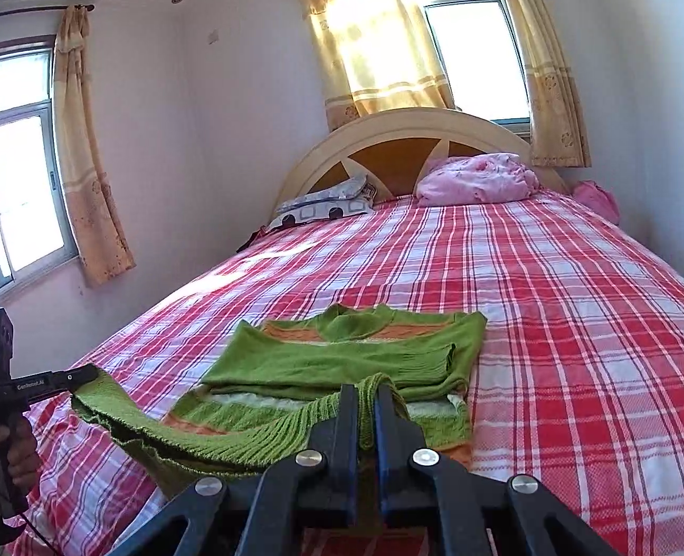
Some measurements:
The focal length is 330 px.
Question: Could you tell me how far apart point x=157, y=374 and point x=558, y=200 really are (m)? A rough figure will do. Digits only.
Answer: 1.5

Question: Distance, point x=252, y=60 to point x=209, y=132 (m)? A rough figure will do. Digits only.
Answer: 0.6

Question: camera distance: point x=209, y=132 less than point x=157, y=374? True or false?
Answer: False

